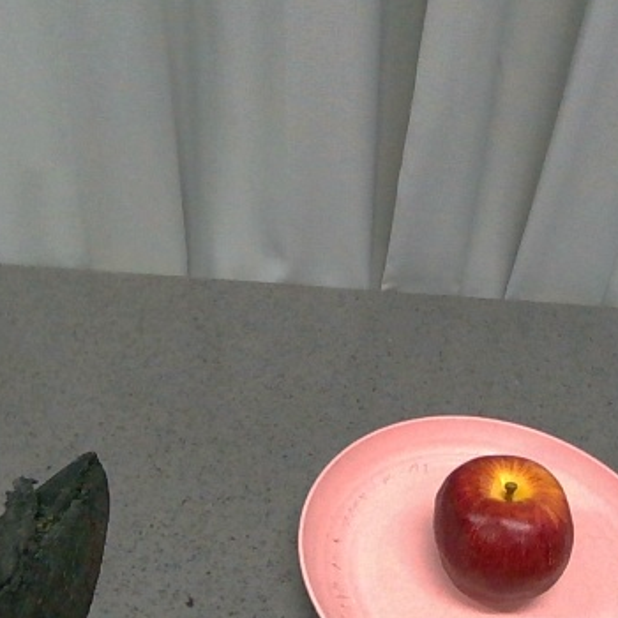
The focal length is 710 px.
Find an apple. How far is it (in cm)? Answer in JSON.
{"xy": [500, 514], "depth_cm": 37.2}
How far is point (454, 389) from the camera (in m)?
0.590
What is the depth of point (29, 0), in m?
0.586
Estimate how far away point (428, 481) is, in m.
0.483
